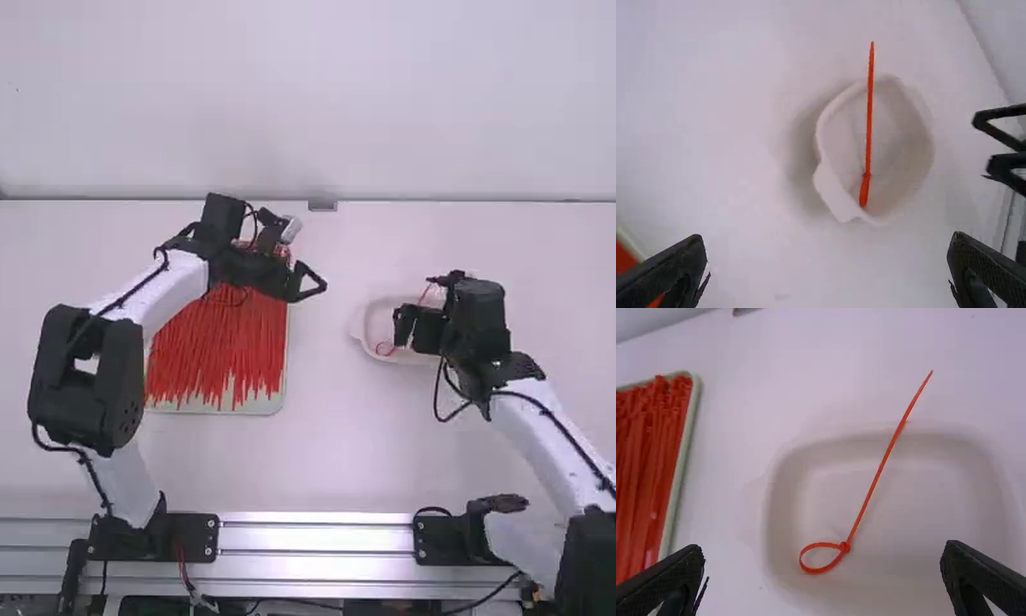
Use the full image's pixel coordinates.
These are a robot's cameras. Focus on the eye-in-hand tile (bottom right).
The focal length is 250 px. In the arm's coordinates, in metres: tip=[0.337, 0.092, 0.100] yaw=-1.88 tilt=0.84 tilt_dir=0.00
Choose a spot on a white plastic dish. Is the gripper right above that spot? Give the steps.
White plastic dish: pixel (950, 494)
Going straight down, the gripper lands at: (874, 553)
Gap right in the picture ≈ 0.066 m
Gap up in the picture ≈ 0.046 m
Picture right, in the arm's axes = (cos(yaw), sin(yaw)) = (cos(-1.88), sin(-1.88)) = (-0.304, -0.953)
Picture up, in the arm's axes = (-sin(yaw), cos(yaw)) = (0.953, -0.304)
Move = gap right × picture right + gap up × picture up = 0.066 × (-0.304, -0.953) + 0.046 × (0.953, -0.304) = (0.024, -0.077) m
Goal = tip + move = (0.337, 0.092) + (0.024, -0.077) = (0.361, 0.015) m
Distance to move = √(0.024² + (-0.077)²) = 0.081 m
Lined up (within 0.02 m)? 0.081 ≥ 0.02, so no
